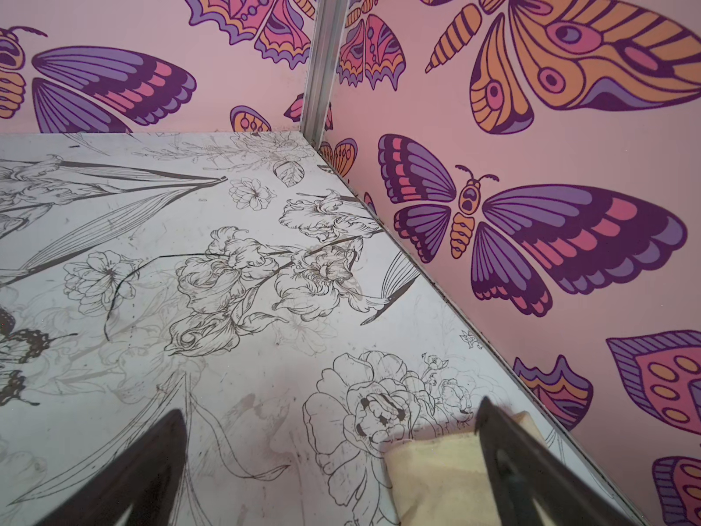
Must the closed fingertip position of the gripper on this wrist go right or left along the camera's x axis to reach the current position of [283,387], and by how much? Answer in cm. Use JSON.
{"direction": "left", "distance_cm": 4.5}

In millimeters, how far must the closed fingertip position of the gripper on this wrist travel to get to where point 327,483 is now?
124

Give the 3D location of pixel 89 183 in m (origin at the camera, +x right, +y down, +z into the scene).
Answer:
(-0.279, -0.079, 0.297)

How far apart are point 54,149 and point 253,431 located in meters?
0.379

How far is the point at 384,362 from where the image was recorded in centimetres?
25.9

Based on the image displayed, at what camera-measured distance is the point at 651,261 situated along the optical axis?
0.237 meters

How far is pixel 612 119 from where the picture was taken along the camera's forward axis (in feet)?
0.773

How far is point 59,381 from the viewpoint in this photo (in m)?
0.179

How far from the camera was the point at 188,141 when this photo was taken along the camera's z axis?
0.402 meters

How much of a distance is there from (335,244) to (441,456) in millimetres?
211

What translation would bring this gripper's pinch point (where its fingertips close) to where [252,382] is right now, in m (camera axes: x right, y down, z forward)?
(-0.067, 0.033, 0.119)

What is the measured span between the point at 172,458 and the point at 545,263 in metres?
0.323

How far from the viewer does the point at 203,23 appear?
0.383m

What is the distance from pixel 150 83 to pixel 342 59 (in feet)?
0.937

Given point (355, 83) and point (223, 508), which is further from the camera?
point (355, 83)

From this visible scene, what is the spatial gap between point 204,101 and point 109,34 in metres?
0.126

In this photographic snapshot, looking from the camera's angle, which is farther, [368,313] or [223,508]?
[368,313]

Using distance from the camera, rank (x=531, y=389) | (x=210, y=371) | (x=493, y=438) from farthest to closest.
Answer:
(x=531, y=389), (x=210, y=371), (x=493, y=438)

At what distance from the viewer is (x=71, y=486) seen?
151 mm

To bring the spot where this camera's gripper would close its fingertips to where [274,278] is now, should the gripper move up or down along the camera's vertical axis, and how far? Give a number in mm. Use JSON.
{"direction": "up", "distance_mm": 36}

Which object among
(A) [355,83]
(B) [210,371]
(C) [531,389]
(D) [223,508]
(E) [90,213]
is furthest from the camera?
(A) [355,83]

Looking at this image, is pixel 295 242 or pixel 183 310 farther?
pixel 295 242

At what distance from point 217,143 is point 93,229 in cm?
21.2

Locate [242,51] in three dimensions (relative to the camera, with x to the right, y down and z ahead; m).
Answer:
(-0.163, -0.295, 0.428)

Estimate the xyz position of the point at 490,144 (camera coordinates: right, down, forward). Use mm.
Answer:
(143, -114, 314)

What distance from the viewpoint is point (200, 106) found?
0.440 m

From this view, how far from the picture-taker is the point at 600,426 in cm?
29.0
